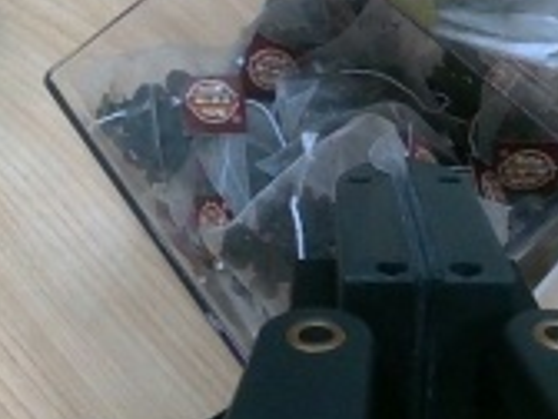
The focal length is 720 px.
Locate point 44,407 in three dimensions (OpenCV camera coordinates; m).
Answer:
(-0.073, 0.062, 0.233)

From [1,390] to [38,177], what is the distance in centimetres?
8.9

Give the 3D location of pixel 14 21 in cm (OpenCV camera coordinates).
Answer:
(-12.3, -8.8, 34.4)

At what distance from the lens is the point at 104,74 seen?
0.222 metres

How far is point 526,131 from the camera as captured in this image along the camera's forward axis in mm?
192

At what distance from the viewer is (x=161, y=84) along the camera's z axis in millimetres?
225

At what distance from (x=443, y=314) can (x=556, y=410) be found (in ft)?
0.072

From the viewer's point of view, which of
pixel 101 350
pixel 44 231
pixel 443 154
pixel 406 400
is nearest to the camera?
pixel 406 400

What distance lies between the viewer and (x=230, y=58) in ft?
0.756

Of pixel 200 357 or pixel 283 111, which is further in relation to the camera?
pixel 200 357

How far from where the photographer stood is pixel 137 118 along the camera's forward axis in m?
0.221

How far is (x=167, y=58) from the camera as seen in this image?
227 mm

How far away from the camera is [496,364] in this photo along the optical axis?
0.243 ft

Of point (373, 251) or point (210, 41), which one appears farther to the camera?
point (210, 41)

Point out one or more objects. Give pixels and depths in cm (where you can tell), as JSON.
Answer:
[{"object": "tea bag tags", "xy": [214, 101], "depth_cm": 22.4}, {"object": "clear box", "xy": [171, 41]}]

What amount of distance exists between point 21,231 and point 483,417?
0.224 m

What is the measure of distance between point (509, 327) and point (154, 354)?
19.0 cm

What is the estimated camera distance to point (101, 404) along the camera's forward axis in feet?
0.773
